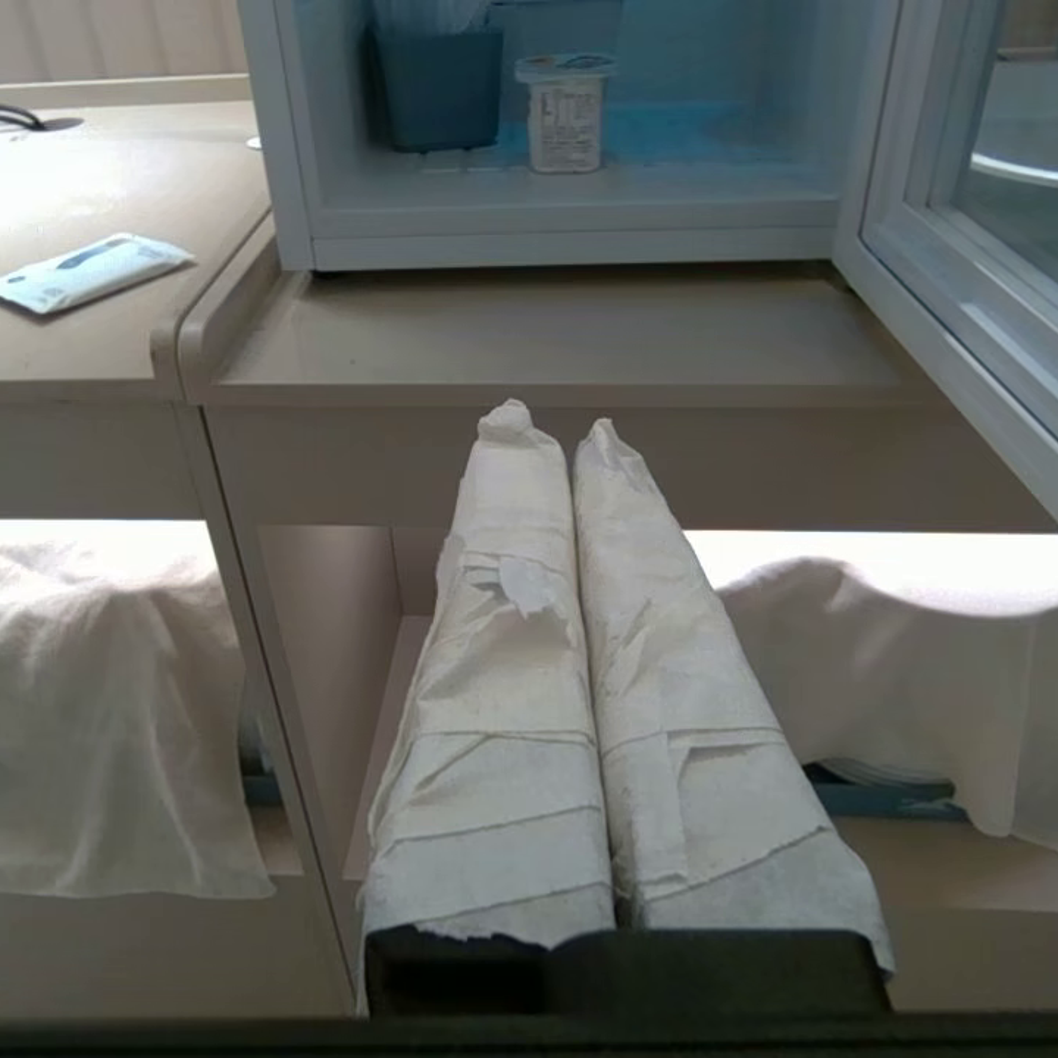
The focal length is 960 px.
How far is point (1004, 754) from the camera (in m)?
0.75
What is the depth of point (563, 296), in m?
0.60
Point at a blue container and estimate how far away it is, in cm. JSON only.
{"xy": [437, 71], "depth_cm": 64.4}
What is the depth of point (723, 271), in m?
0.63
